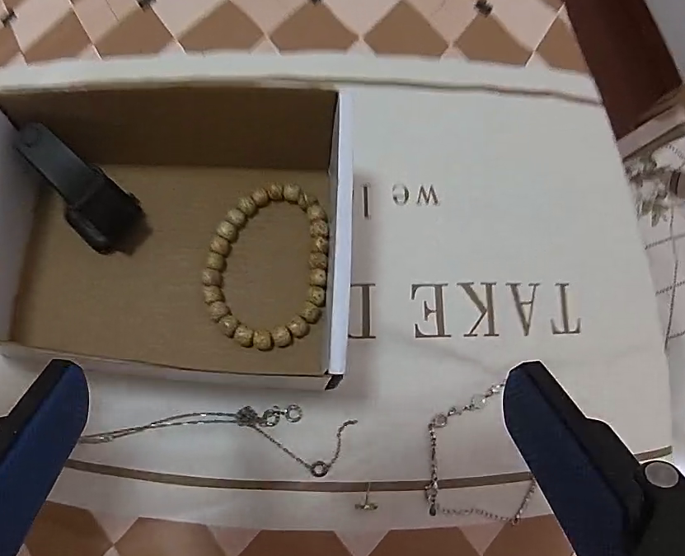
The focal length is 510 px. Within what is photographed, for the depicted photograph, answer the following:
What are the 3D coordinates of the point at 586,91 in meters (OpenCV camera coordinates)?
(0.170, -0.122, 0.303)

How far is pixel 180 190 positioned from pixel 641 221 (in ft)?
1.769

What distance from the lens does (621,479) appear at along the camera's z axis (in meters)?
0.071

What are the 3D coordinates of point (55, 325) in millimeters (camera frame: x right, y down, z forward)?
(-149, 29, 237)

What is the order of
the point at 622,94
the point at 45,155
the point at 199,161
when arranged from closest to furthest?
the point at 45,155, the point at 199,161, the point at 622,94

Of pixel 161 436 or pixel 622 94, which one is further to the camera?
pixel 622 94

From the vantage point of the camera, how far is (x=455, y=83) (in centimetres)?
29.5

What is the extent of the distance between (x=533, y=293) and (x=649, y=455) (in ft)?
0.400

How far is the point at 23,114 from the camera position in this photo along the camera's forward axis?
20.9 cm

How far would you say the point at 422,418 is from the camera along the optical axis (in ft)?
0.788

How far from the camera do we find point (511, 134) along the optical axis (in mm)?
287

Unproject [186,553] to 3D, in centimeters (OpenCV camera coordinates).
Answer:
(-7.1, 13.6, 21.3)

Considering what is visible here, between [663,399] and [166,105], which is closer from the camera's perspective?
[166,105]

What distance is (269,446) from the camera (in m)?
0.231

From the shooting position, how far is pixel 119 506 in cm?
21.6

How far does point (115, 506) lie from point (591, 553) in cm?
22.0

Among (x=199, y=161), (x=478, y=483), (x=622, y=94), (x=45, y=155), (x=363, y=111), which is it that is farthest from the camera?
(x=622, y=94)

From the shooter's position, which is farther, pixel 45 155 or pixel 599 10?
pixel 599 10

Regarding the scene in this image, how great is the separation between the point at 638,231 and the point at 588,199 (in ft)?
0.134

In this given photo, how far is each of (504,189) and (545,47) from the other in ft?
0.406

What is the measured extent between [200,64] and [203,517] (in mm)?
258

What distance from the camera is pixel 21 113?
207mm

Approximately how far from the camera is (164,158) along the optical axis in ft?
0.841
